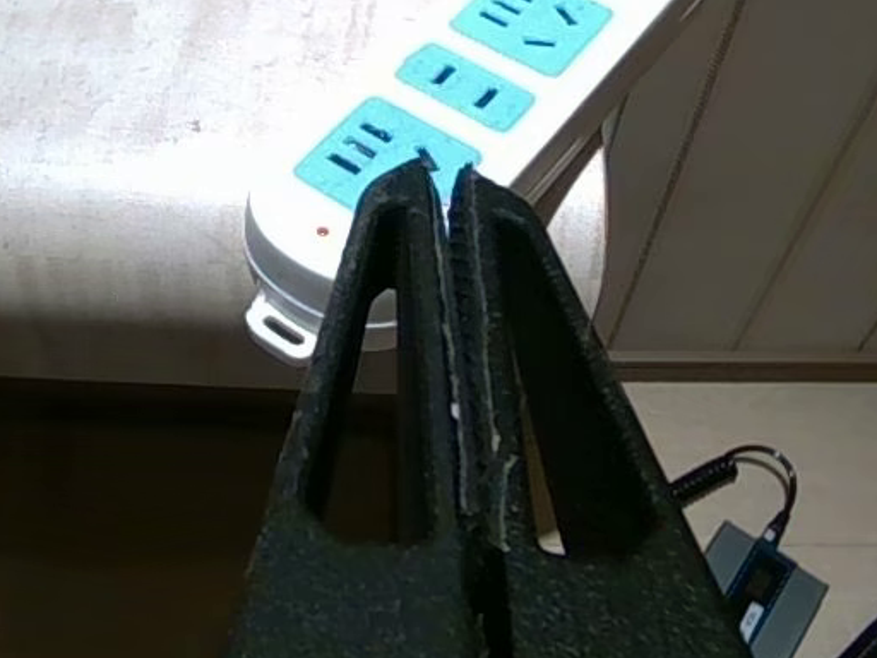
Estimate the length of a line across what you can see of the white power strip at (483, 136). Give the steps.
Actual span: about 5.6 cm
Opposite edges: (395, 33), (536, 198)
Apparent span = sqrt((536 - 395)^2 + (198 - 33)^2) = 217 px
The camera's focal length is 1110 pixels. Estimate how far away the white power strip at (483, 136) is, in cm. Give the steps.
Depth = focal length * actual span / apparent span = 1110 * 5.6 / 217 = 28.6 cm
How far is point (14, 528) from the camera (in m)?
0.994
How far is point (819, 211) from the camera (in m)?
0.921
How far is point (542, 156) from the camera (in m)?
0.263
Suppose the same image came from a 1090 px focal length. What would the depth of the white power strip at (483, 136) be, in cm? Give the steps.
Depth = focal length * actual span / apparent span = 1090 * 5.6 / 217 = 28.1 cm
